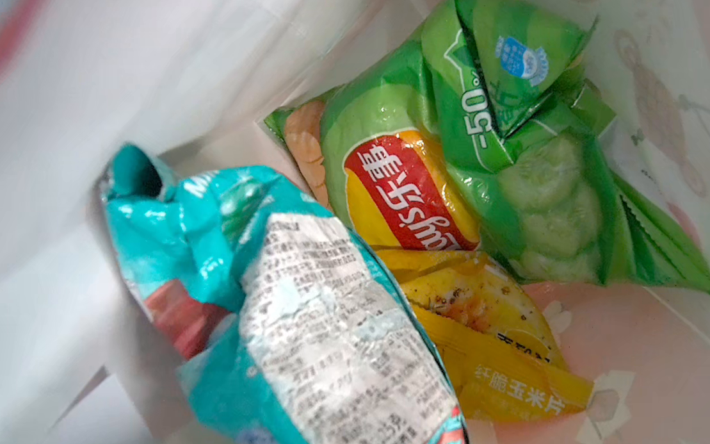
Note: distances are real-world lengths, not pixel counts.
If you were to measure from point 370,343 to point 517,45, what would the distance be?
0.377 feet

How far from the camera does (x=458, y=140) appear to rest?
0.17 meters

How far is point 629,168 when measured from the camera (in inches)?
6.46

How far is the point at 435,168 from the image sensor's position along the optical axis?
17.7cm

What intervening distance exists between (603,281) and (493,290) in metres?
0.05

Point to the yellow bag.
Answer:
[497,342]

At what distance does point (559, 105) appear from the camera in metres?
0.17

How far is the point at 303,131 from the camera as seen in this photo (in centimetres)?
20.5

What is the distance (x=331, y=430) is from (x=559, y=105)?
145 mm

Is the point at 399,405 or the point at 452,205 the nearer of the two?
the point at 399,405

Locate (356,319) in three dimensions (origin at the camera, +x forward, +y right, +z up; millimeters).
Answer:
(92, 1, -20)

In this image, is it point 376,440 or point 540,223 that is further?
point 540,223

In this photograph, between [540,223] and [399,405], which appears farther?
[540,223]

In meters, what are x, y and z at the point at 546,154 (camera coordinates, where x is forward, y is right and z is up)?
(0.169, 0.076, 0.023)

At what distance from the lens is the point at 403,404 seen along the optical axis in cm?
8.2

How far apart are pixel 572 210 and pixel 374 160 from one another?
0.09 meters

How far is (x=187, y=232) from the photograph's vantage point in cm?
9.1

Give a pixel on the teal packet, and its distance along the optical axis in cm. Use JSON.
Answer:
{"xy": [312, 342], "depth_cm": 8.6}

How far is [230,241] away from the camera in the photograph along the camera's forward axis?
0.10 meters
